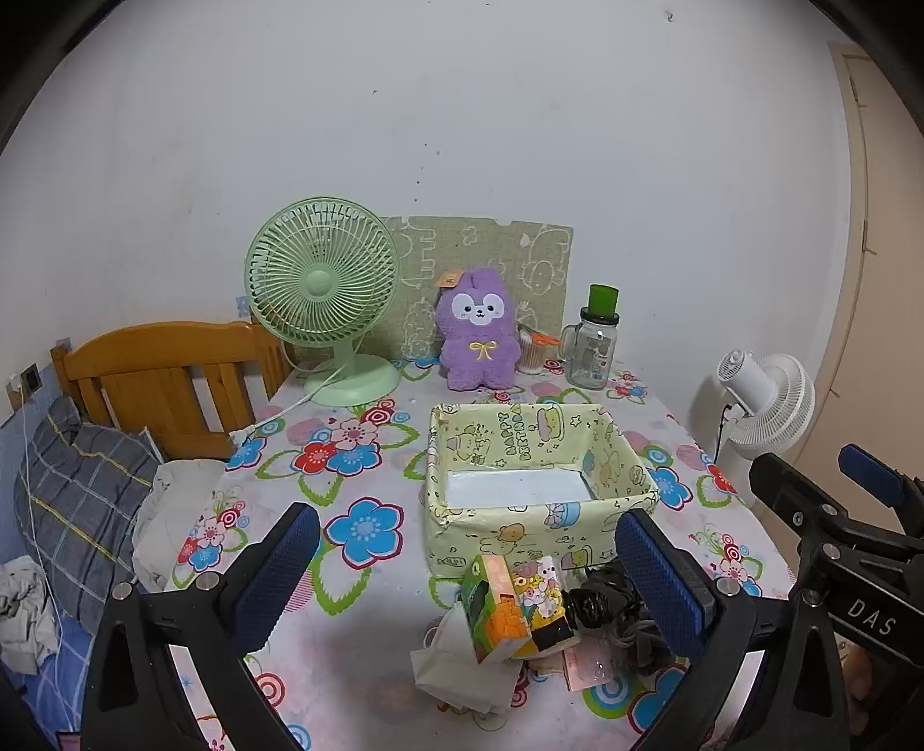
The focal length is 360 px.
**Question:** For the green desk fan to have a smaller x coordinate than the purple toy, which way must the x-axis increase across the image: left or right?
**Answer:** right

**Question:** Spin the picture half a turn in its own plane. Which side of the green desk fan is the purple toy on then, left or right?
**Answer:** left

**Question:** For someone facing the lens head-on, which arm, left or right, would have to reach across their body to touch the headboard located at [161, 348]?
**Answer:** left

